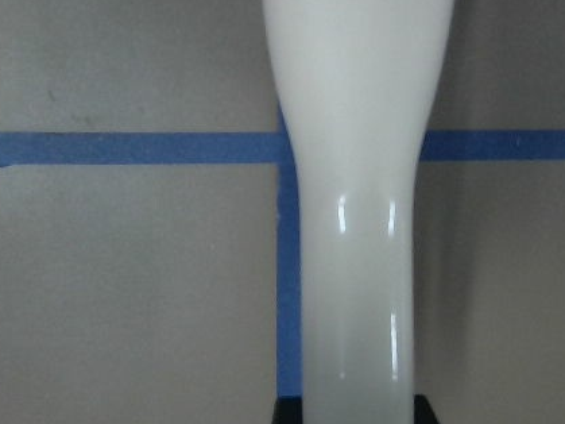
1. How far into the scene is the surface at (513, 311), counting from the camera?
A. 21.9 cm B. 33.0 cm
A.
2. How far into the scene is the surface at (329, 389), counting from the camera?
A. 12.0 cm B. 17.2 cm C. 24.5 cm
A.
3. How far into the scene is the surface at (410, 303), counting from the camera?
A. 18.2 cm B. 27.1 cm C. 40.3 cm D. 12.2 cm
D.
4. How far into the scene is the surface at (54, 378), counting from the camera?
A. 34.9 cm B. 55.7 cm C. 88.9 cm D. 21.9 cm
D.
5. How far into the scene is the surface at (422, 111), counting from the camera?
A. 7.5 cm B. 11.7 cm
B.
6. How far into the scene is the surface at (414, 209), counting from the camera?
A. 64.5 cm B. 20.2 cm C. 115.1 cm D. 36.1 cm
B.
